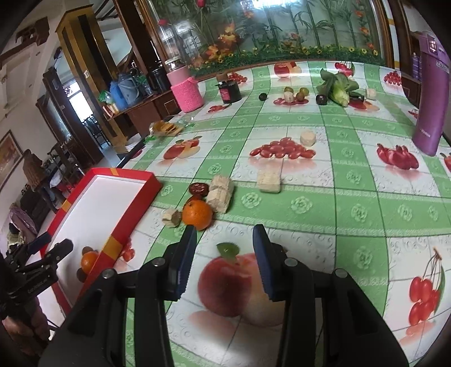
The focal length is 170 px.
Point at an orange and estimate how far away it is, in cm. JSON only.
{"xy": [196, 213], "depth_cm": 17.1}
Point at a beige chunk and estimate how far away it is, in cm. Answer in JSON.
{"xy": [171, 216], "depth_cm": 19.1}
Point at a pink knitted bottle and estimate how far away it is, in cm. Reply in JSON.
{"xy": [187, 93], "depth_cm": 45.9}
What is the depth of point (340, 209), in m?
0.150
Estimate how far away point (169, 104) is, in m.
1.368
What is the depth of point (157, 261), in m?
0.076
